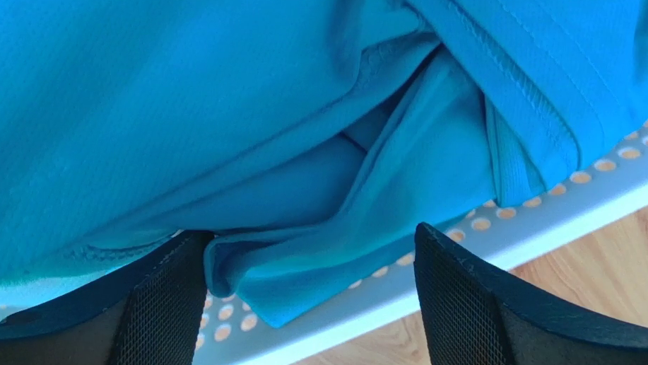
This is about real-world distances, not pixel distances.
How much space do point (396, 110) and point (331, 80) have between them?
26mm

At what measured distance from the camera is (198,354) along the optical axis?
6.95 inches

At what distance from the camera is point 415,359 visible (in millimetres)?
283

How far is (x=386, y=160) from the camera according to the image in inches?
6.12

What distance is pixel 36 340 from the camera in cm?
5.6

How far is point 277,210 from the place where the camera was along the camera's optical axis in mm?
156

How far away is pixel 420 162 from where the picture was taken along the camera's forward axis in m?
0.160

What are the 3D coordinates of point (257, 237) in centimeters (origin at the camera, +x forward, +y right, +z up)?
(15.5, -2.3, -1.8)

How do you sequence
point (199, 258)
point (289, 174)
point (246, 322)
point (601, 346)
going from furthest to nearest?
1. point (246, 322)
2. point (289, 174)
3. point (199, 258)
4. point (601, 346)

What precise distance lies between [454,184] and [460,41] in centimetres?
4.9

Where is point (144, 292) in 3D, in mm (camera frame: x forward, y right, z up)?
(91, -36, -22)

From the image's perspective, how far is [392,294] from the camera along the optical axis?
0.554 feet

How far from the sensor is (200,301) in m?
0.132

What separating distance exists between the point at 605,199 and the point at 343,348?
0.540 feet

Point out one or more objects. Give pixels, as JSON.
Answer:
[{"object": "teal cloth", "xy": [176, 76]}]

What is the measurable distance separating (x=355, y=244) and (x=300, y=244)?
0.019 m

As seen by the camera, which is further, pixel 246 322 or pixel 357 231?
pixel 246 322

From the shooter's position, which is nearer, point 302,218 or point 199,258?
point 199,258
